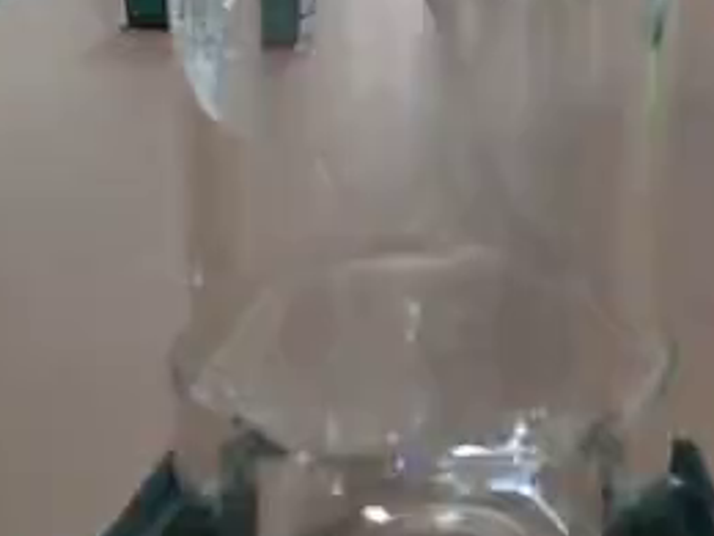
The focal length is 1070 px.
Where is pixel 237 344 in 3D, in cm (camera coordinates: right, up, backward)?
(-1.3, -0.8, -12.6)

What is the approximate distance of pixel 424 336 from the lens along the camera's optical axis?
12.1 centimetres

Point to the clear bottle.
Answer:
(424, 9)

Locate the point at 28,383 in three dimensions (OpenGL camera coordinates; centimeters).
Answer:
(-8.0, -2.8, -28.2)

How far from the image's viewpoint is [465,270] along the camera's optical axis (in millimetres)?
118

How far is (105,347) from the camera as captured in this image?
0.300m

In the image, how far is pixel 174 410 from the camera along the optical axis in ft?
0.868

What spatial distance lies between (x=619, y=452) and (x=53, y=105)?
1.639 feet

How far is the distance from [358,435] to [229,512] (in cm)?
2.0

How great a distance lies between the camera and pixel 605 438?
127 mm

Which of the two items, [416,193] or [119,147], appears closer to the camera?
[416,193]

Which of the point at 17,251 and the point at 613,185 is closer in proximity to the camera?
the point at 613,185

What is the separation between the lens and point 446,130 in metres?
0.113

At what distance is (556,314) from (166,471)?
0.055 meters

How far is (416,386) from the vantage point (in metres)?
0.123

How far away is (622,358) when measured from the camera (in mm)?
124

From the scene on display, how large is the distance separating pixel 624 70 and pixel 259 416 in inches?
2.25

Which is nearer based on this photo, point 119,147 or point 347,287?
point 347,287
